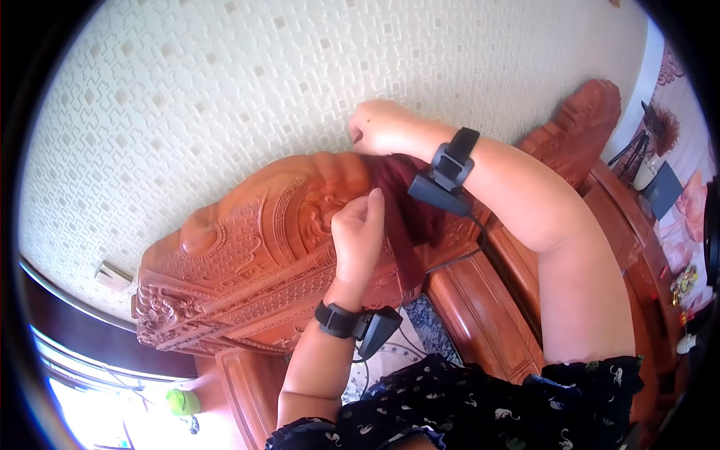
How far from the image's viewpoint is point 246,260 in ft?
0.910

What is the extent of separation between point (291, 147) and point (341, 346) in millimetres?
261

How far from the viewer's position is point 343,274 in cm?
25.8

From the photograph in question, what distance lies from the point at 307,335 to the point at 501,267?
0.717 metres

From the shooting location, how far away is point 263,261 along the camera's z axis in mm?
294

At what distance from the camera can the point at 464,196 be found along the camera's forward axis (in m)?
0.246

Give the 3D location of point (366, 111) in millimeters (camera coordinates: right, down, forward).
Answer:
(-7, -134, 229)

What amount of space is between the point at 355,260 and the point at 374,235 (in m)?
0.035

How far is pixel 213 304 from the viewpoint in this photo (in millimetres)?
324

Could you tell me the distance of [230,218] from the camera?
0.747ft

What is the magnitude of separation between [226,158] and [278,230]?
4.75 inches

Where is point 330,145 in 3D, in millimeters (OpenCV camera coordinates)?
(-60, -126, 307)

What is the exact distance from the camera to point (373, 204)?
26.8 cm

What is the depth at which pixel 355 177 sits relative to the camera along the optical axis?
0.855 ft

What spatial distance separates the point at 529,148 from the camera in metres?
0.425

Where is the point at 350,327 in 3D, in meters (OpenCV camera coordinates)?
(-0.025, 0.109, 0.253)

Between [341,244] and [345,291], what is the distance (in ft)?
0.175

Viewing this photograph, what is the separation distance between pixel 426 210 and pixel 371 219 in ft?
0.256
